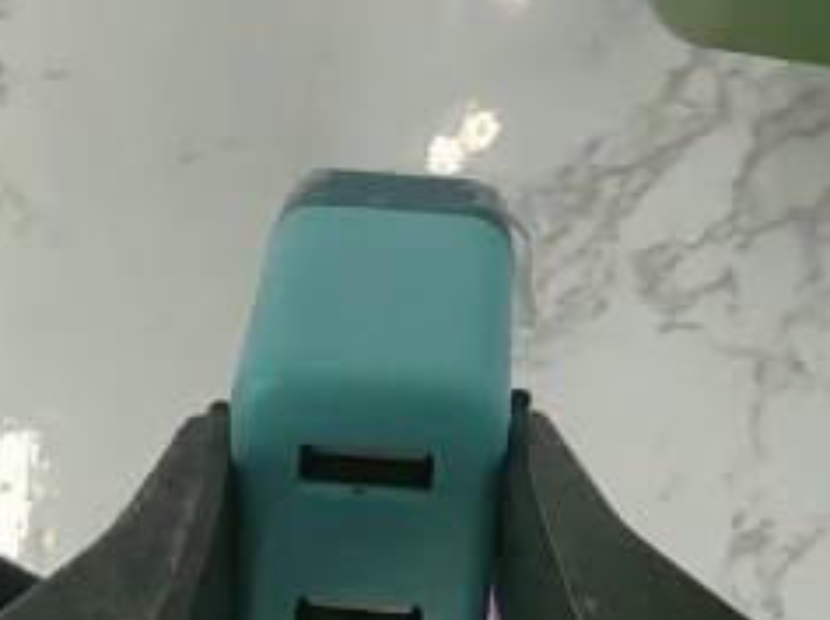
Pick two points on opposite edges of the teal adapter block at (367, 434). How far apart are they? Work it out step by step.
Real size ≈ 2.6 cm
Opposite edges: (231, 429), (511, 440)
Size in pixels = √((511 − 231)² + (440 − 429)²) = 280 px
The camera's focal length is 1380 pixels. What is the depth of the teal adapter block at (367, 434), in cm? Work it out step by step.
Distance = focal length × real size / size in pixels = 1380 × 2.6 / 280 = 12.8 cm
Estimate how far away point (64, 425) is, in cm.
33.8
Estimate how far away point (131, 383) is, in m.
0.326
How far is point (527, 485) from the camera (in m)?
0.118
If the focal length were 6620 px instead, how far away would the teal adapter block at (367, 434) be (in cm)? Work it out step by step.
Distance = focal length × real size / size in pixels = 6620 × 2.6 / 280 = 61.5 cm
